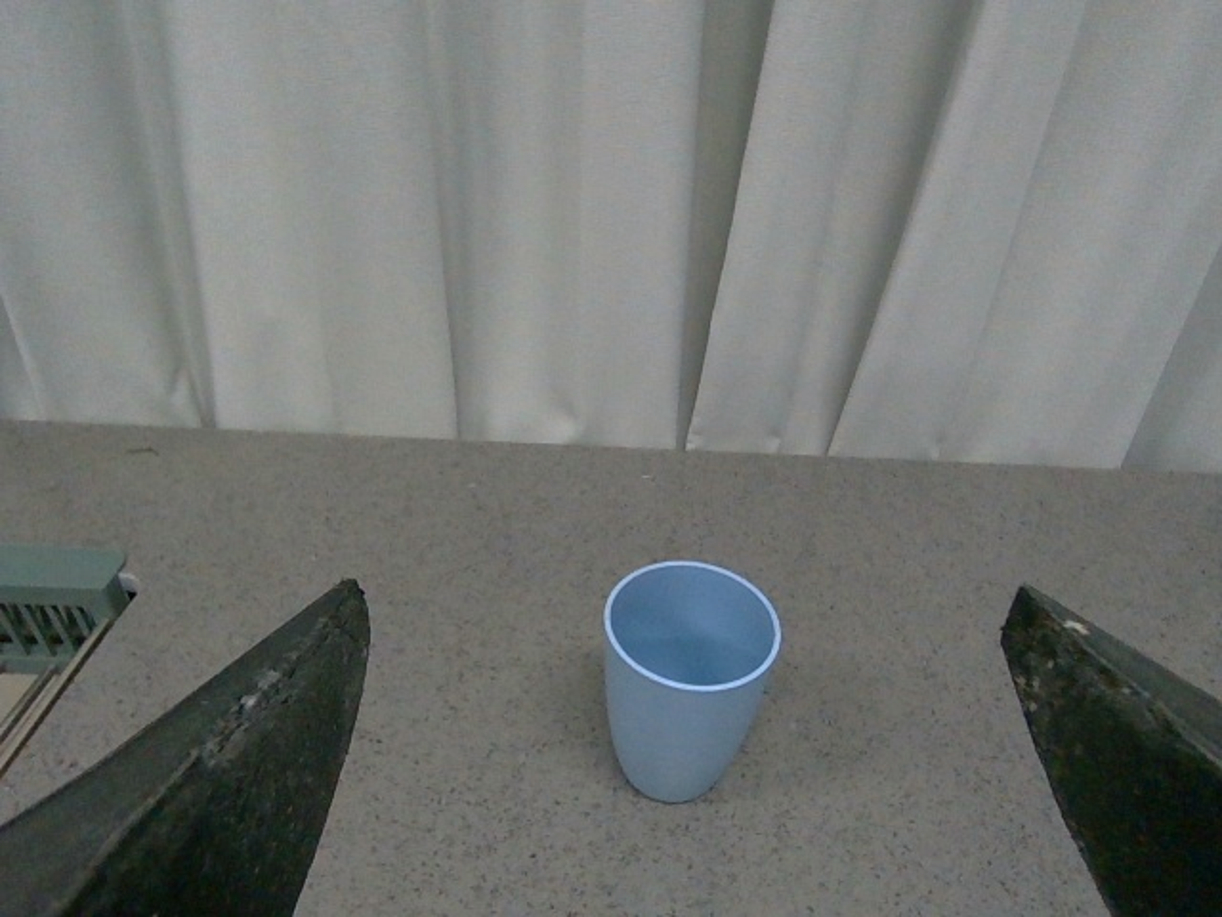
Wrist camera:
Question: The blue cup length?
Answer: 114 millimetres

